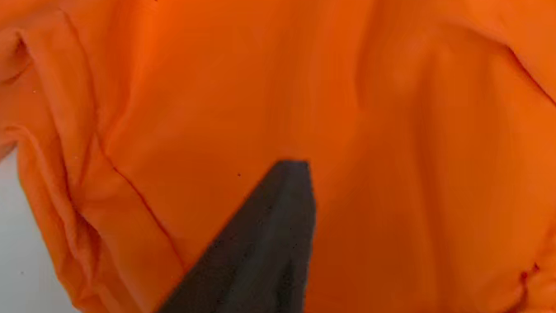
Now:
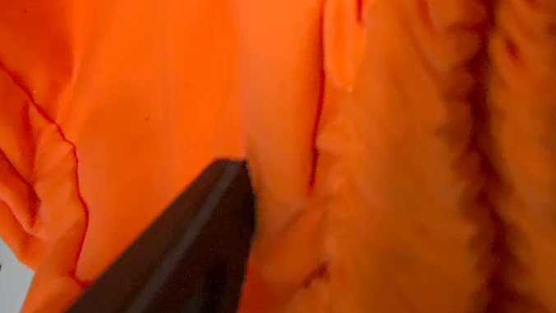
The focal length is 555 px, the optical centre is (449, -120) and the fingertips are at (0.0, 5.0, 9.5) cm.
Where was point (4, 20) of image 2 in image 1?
[107, 59]
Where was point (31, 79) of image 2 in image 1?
[101, 112]
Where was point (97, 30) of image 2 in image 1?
[174, 86]
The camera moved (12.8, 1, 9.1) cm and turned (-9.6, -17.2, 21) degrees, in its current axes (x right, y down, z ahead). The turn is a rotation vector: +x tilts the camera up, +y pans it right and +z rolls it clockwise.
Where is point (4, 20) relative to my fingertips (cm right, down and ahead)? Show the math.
In image 1: (107, 59)
Lens distortion: small
With the camera's turn undone = (107, 59) rotated by (9.6, 17.2, -21) degrees = (369, 14)
Shift in x = 369 − 4 = 365 px
Pixels from centre = 369 − 449 = -80 px
Depth = (focal length × move right − pixels from centre × move ahead) ÷ shift = (555 × 12.8 − (-80) × 9.1) ÷ 365 = (7104 − (-728)) ÷ 365 = 7832 ÷ 365 = 21.5 cm
Right of the camera ≈ -17.3 cm
Down from the camera ≈ 5.1 cm
Offset = (right, down, depth) − fingertips = (-17.3, 5.1, 21.5) − (0.0, 5.0, 9.5) = (-17.3, 0.1, 12.0) cm
Would closing now pinch that exact spot? no
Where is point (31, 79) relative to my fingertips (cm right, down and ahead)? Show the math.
In image 1: (101, 112)
Lens distortion: small
With the camera's turn undone = (101, 112) rotated by (9.6, 17.2, -21) degrees = (382, 56)
Shift in x = 382 − 31 = 351 px
Pixels from centre = 382 − 449 = -67 px
Depth = (focal length × move right − pixels from centre × move ahead) ÷ shift = (555 × 12.8 − (-67) × 9.1) ÷ 351 = (7104 − (-609.7)) ÷ 351 = 7713.7 ÷ 351 = 22.0 cm
Right of the camera ≈ -16.6 cm
Down from the camera ≈ 7.4 cm
Offset = (right, down, depth) − fingertips = (-16.6, 7.4, 22.0) − (0.0, 5.0, 9.5) = (-16.6, 2.4, 12.5) cm
Would closing now pinch that exact spot? no
